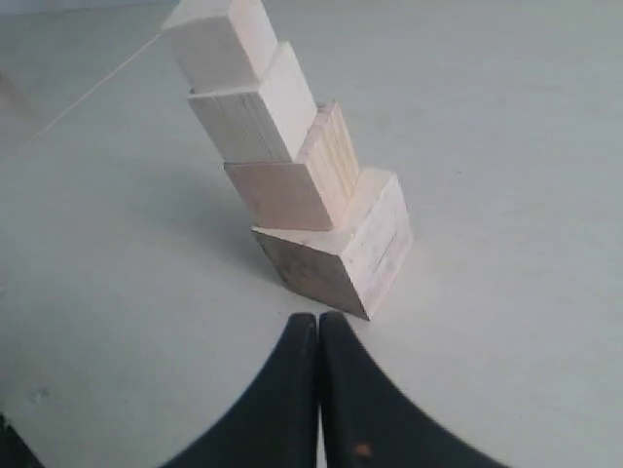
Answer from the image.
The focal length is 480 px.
I'm trying to figure out how much farther back the point at x=171, y=339 is than the point at x=584, y=292. Any idea (m)? Leave out the unit.
0.090
I'm trying to figure out how much farther back the point at x=168, y=58 is than the point at x=352, y=250. Any idea (m)? Leave out the unit.
0.542
I'm trying to figure out how much farther back the point at x=538, y=298 is than the point at x=308, y=373. Any idea (m)? Leave out the unit.
0.230
